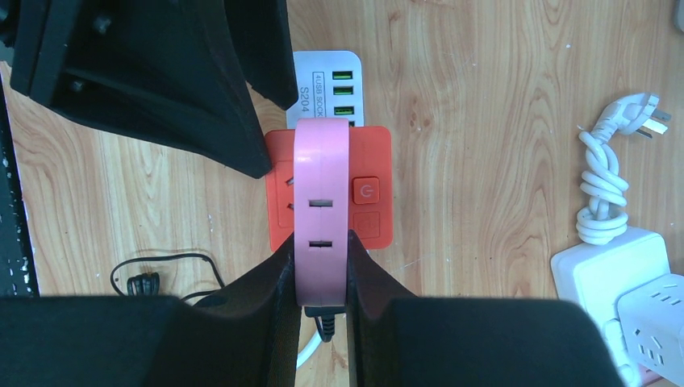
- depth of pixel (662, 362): 9.5 inches
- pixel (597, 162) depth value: 10.1 inches
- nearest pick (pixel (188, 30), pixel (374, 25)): pixel (188, 30)
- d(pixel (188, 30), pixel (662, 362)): 13.6 inches
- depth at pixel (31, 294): 9.3 inches
